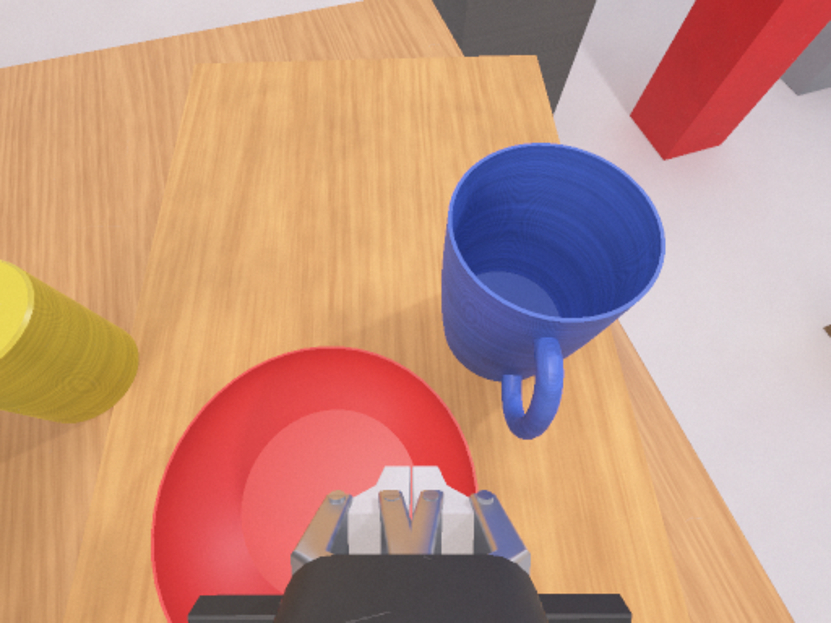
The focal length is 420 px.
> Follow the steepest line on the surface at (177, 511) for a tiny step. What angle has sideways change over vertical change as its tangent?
28°
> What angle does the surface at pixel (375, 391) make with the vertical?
45°
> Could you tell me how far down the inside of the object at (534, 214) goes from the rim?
9.7 cm
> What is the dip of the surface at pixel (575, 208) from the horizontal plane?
88°
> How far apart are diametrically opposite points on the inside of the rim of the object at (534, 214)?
7.9 cm
